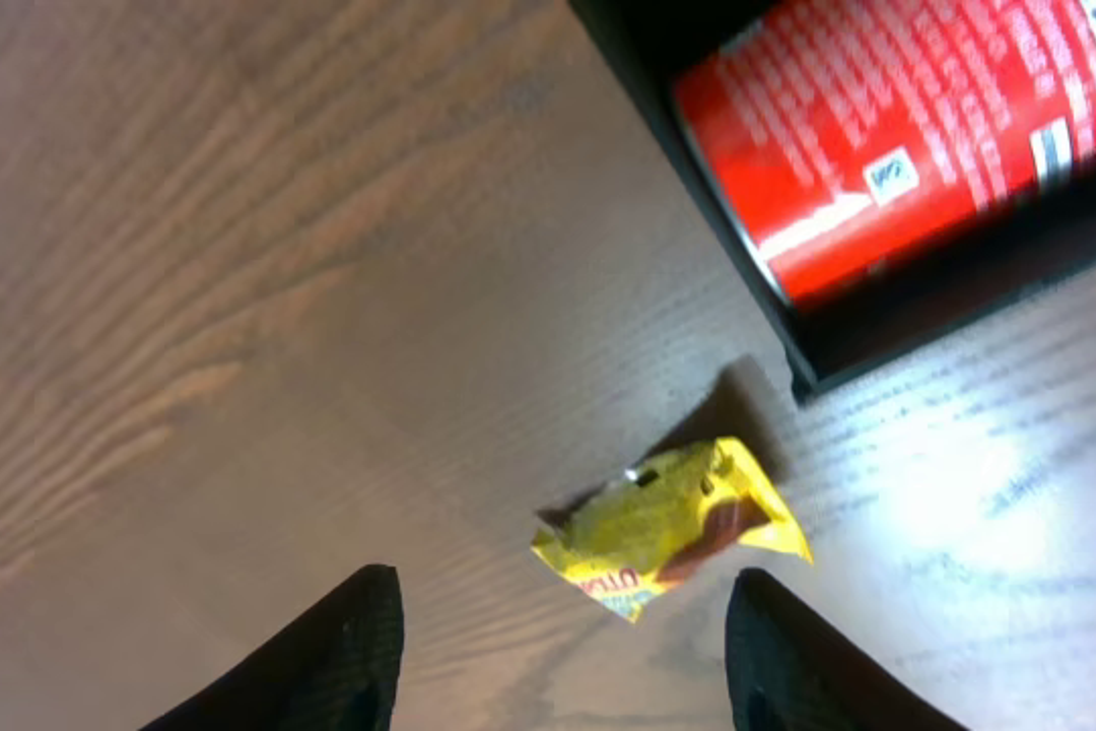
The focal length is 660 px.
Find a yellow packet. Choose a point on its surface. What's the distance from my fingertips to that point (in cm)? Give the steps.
Where the fingertips would meet: pixel (551, 599), depth ~ 9.5 cm
Yellow packet: pixel (624, 541), depth ~ 23.9 cm
Forward = object depth - fingertip depth = 23.9 - 9.5 = 14.4 cm
Right of the fingertips ~ 2.5 cm
Down from the fingertips ~ 3.0 cm
Distance = sqrt(forward**2 + right**2 + down**2) = sqrt(14.4**2 + 2.5**2 + 3.0**2) = 14.9 cm
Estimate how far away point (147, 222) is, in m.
0.261
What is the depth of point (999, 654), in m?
0.249
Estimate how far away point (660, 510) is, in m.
0.237
